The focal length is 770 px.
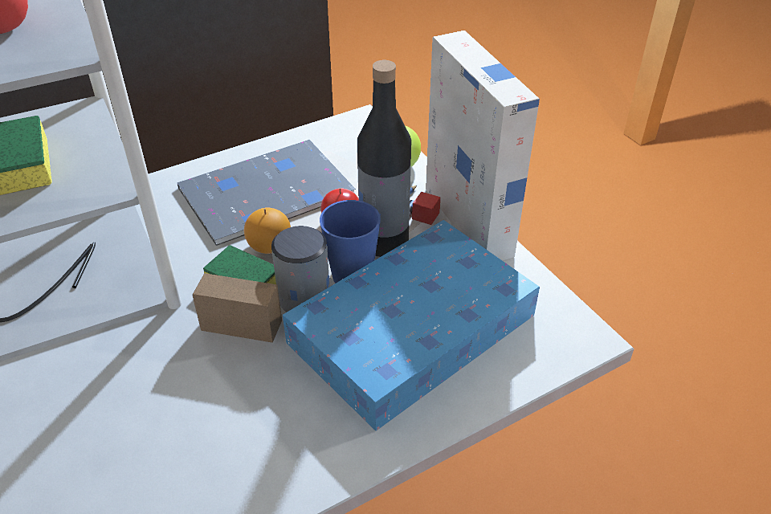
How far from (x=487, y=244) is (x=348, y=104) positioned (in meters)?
1.845

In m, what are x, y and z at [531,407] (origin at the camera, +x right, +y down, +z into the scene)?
(0.186, 0.192, 0.977)

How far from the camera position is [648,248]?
227.1cm

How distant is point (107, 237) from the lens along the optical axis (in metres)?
1.183

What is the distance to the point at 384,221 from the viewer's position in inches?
43.93

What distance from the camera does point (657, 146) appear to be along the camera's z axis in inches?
104.58

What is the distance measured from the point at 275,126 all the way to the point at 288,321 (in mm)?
739

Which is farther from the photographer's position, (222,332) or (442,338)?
(222,332)

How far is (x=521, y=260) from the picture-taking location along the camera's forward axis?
45.66 inches

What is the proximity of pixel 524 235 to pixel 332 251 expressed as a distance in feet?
4.412

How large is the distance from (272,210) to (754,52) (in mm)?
2727

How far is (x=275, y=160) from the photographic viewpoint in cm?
132.7

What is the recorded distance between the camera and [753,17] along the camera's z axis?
11.104 feet

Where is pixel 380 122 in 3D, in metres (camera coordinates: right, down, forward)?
(-0.007, -0.179, 1.023)

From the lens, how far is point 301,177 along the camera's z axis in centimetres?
129.2

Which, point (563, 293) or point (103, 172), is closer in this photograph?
point (103, 172)

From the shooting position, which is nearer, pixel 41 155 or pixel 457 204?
pixel 41 155

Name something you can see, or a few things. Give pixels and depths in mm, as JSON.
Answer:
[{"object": "box", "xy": [409, 320], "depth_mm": 991}]
